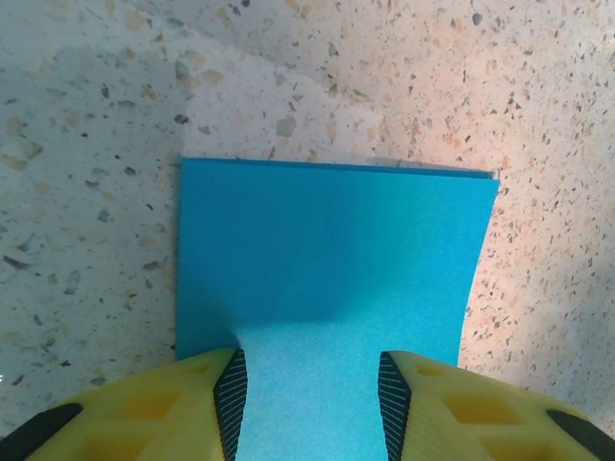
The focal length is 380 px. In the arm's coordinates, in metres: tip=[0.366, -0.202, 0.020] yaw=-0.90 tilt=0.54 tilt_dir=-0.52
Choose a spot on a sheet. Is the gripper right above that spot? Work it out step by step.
Sheet: at (327, 249)
Spot straight below the gripper: (297, 350)
Gap right in the picture ≈ 0.009 m
Gap up in the picture ≈ 0.027 m
Picture right, in the arm's axes = (cos(yaw), sin(yaw)) = (cos(-0.90), sin(-0.90)) = (0.622, -0.783)
Picture up, in the arm's axes = (-sin(yaw), cos(yaw)) = (0.783, 0.622)
Move = gap right * picture right + gap up * picture up = 0.009 * (0.622, -0.783) + 0.027 * (0.783, 0.622) = (0.027, 0.010) m
Goal = tip + move = (0.366, -0.202) + (0.027, 0.010) = (0.393, -0.192) m
Distance to move = sqrt(0.027^2 + 0.010^2) = 0.029 m
Lined up (within 0.02 m)? 0.029 >= 0.02, so no
